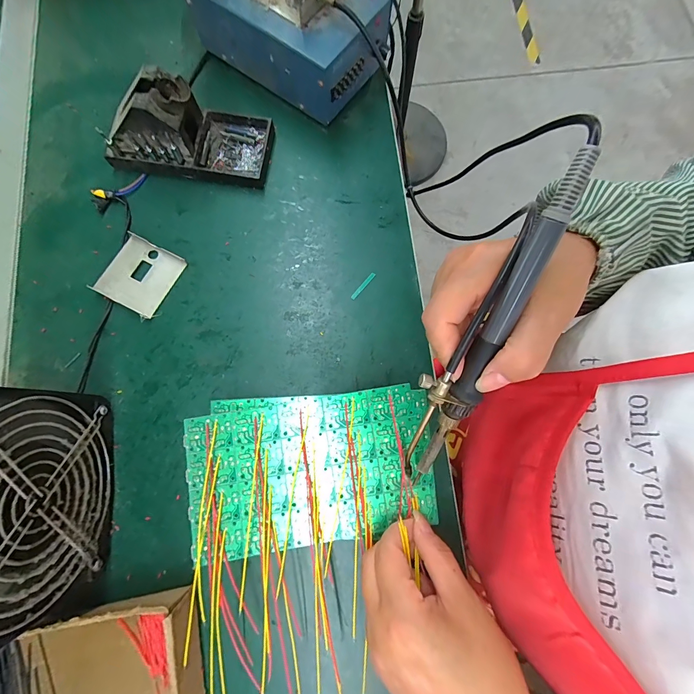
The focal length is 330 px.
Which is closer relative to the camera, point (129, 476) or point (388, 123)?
point (129, 476)

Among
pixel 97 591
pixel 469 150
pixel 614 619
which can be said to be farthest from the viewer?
pixel 469 150

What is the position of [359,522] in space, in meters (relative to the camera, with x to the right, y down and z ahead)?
(0.009, 0.129, 0.246)

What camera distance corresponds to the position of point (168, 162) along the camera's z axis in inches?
13.77

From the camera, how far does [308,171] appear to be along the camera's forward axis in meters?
0.371

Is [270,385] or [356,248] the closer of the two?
[270,385]

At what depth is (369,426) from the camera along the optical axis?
0.852 feet

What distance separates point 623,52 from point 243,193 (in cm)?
214.2

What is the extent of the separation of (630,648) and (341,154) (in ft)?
1.494

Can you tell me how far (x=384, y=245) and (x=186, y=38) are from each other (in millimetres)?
364

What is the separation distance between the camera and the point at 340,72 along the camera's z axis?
34.1cm

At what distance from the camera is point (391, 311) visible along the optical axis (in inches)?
13.20

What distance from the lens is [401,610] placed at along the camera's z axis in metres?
0.179

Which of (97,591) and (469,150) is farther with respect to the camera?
(469,150)

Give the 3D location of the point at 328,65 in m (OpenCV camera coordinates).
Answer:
(-0.018, -0.269, 0.320)

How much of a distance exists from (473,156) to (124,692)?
167.4 centimetres

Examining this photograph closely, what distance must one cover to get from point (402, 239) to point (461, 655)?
0.328 metres

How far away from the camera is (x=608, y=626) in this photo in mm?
174

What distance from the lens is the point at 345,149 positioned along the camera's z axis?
1.273 feet

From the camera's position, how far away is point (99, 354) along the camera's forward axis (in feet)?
1.061

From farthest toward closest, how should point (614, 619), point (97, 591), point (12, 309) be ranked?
point (12, 309) → point (97, 591) → point (614, 619)

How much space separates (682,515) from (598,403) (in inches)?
2.51

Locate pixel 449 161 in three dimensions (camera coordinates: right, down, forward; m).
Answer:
(0.403, -0.733, 1.318)
